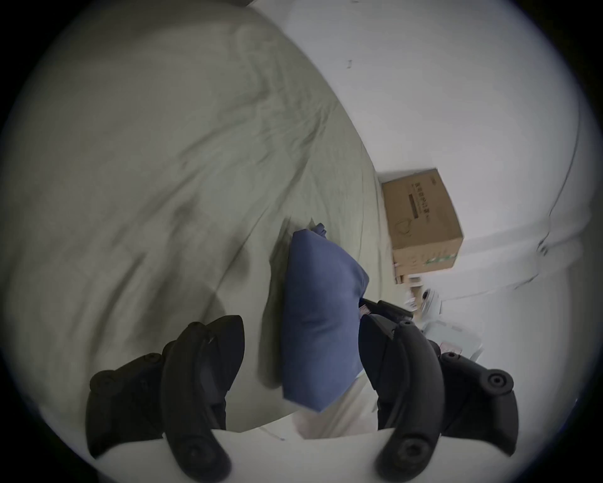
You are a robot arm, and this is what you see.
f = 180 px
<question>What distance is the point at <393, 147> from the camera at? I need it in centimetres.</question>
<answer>Depth: 100.8 centimetres.</answer>
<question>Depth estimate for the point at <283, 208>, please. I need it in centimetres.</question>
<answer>About 20.2 centimetres.</answer>
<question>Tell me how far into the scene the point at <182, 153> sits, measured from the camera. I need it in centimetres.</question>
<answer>I'd estimate 10.6 centimetres.</answer>
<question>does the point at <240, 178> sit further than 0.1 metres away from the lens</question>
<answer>Yes.</answer>
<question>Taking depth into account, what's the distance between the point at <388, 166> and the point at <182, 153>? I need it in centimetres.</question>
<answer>It's about 138.7 centimetres.</answer>
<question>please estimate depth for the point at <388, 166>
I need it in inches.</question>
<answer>Estimated at 45.9 inches.</answer>
